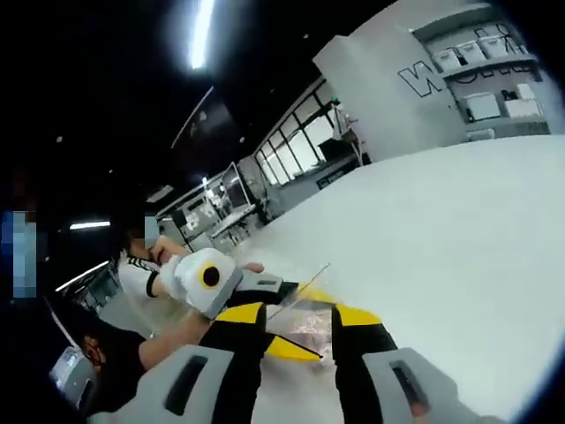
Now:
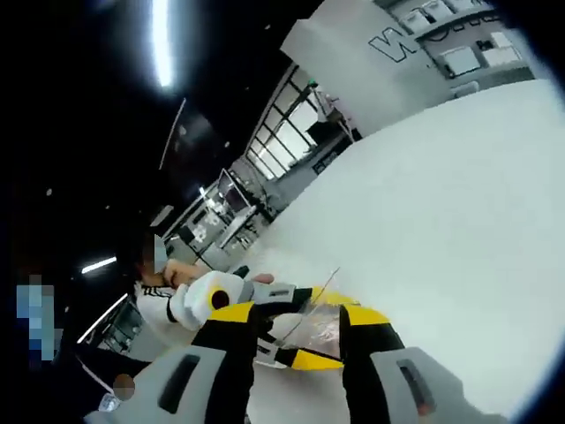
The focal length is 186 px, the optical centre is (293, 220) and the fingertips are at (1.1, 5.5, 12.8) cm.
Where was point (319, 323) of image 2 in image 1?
[299, 315]
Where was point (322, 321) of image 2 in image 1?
[303, 313]
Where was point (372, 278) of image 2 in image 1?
[362, 283]
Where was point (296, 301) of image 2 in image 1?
[280, 292]
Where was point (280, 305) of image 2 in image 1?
[265, 293]
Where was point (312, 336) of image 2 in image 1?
[291, 327]
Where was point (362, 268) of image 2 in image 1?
[352, 273]
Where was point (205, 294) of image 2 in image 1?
[198, 268]
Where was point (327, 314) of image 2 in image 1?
[308, 307]
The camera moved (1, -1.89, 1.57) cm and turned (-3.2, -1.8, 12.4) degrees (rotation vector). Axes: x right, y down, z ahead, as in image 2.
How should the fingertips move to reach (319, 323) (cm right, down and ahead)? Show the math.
Match in image 1: (299, 315)
Lens distortion: too large to triangulate
Estimated depth ~ 15.5 cm
Right of the camera ~ 2.5 cm
Down from the camera ~ 9.7 cm
Offset = (right, down, depth) - fingertips = (2.5, 9.7, 15.5) - (1.1, 5.5, 12.8) = (1.4, 4.2, 2.7) cm
Between the fingers? no
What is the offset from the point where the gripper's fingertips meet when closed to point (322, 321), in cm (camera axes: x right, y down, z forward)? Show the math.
Match in image 1: (303, 313)
Lens distortion: too large to triangulate
Estimated depth ~ 15.5 cm
Right of the camera ~ 2.8 cm
Down from the camera ~ 9.5 cm
Offset = (right, down, depth) - fingertips = (2.8, 9.5, 15.5) - (1.1, 5.5, 12.8) = (1.7, 4.0, 2.7) cm
Between the fingers? no
